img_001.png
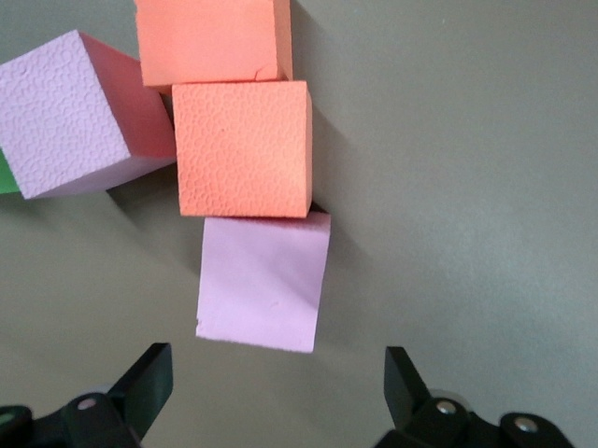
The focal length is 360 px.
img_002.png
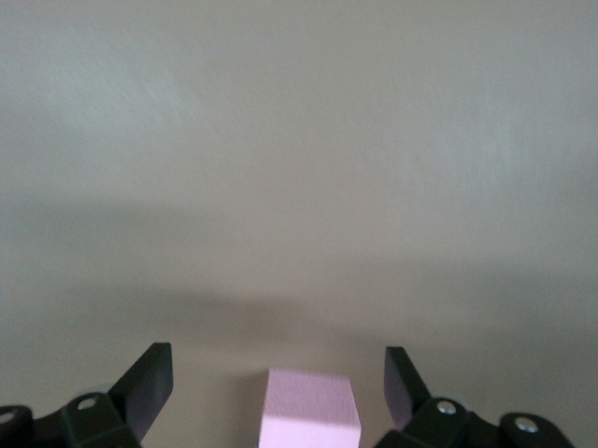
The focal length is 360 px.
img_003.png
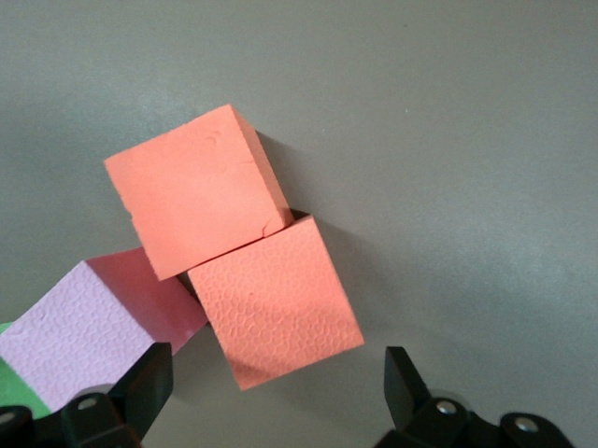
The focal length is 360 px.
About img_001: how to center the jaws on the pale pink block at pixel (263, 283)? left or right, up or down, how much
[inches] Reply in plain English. It needs 0.3 in left and 1.3 in up.
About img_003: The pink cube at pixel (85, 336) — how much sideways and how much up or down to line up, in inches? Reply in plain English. The offset is 3.4 in left and 0.6 in up.
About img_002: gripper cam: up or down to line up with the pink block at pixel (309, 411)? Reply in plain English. Down from the camera's view.
